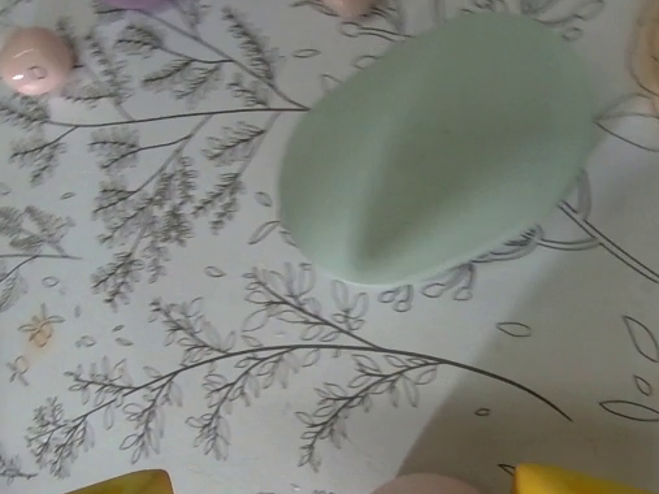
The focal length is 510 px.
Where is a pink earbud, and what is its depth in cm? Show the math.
Location: (37, 60)
Edges: (17, 89), (54, 34)
Size in the image = √((54 - 17)² + (89 - 34)²) = 66 px
Real size ≈ 2.0 cm
Depth = focal length × real size / size in the image = 510 × 2.0 / 66 = 15.5 cm
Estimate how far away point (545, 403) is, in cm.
10.7
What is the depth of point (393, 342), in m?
0.119
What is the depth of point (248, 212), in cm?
13.2
